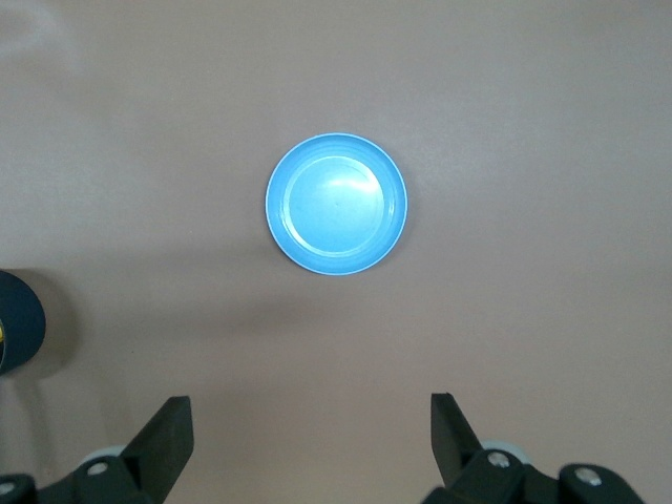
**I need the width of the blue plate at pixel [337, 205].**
It measures about 19.9 cm.

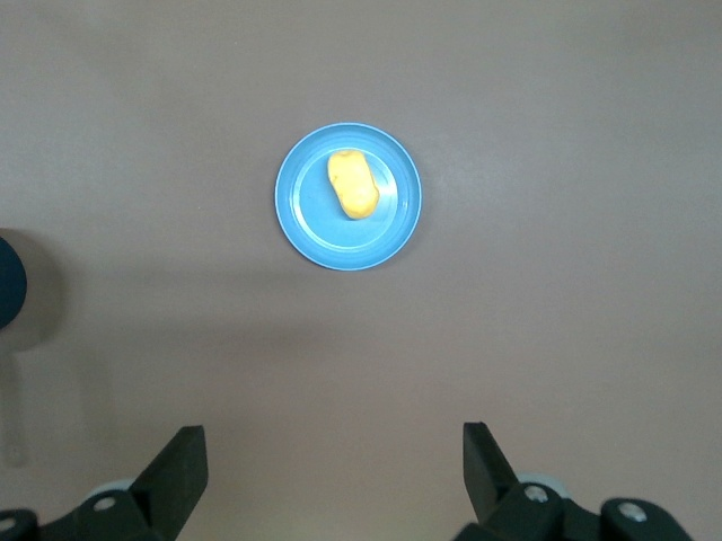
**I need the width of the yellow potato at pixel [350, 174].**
It measures about 5.3 cm.

